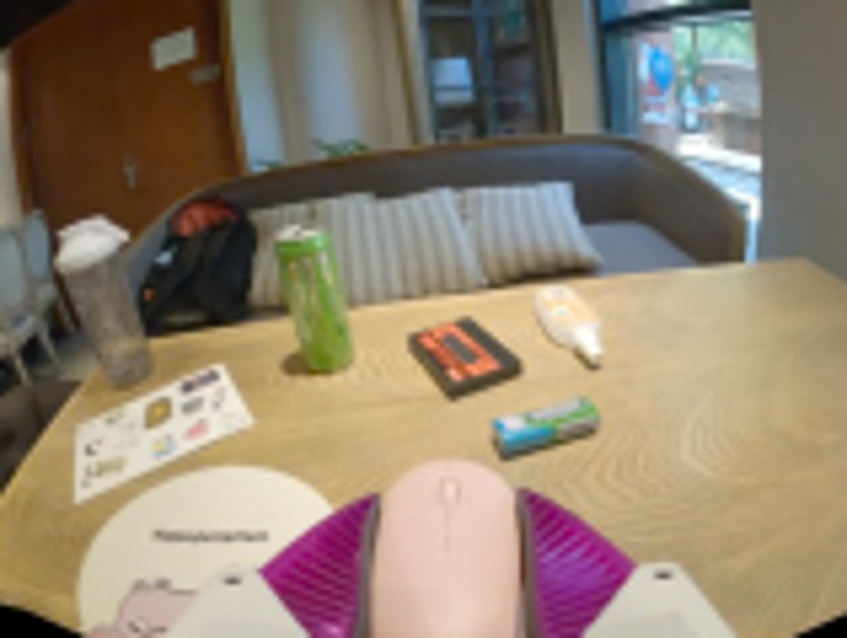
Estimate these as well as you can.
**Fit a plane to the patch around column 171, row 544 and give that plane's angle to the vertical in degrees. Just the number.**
90

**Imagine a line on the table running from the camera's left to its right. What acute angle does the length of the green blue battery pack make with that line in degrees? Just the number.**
6

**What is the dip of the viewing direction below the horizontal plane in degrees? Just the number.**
26

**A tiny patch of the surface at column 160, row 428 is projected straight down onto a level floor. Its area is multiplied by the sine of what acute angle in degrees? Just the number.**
89

